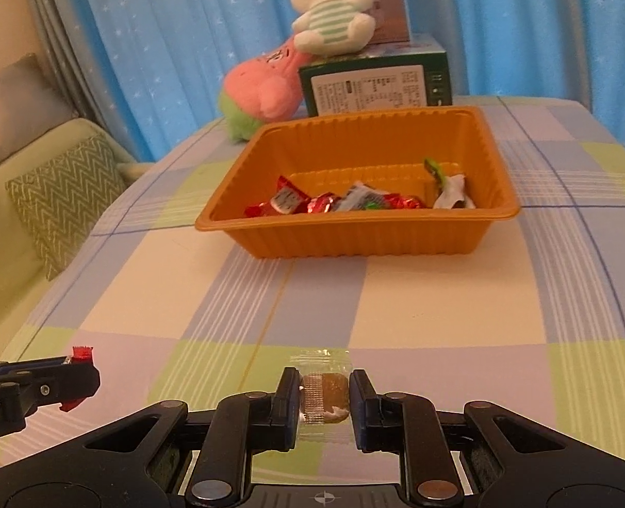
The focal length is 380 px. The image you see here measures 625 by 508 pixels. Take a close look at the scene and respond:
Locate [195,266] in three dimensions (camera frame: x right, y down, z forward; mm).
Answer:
(-125, 12, 399)

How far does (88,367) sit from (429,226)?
0.26 meters

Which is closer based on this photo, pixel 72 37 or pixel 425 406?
pixel 425 406

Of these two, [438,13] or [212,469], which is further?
[438,13]

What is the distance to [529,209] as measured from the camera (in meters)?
0.35

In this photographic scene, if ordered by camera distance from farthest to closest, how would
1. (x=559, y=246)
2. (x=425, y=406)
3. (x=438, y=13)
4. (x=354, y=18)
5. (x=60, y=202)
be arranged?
(x=60, y=202) > (x=438, y=13) > (x=354, y=18) > (x=559, y=246) > (x=425, y=406)

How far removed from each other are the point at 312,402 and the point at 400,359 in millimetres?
151

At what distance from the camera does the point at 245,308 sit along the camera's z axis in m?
0.33

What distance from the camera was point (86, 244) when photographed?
51.2 centimetres

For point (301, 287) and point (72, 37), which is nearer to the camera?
point (301, 287)

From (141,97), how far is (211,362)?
50.55 inches

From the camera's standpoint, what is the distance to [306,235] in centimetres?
33.3

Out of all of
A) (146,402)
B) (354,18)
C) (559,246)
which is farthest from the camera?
(354,18)

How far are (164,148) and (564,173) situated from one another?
1.35 metres

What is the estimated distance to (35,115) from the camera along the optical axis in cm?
111.6

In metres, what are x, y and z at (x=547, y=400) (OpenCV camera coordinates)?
(0.150, 0.091, 0.200)

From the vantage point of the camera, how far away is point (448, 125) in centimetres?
41.2

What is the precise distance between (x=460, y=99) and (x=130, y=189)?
2.024 ft

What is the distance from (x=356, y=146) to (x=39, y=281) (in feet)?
4.12

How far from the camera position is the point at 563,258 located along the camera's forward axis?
11.42 inches

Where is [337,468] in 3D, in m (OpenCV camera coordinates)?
(0.014, 0.127, 0.204)

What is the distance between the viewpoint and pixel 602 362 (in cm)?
20.5

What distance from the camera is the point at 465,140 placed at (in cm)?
40.4
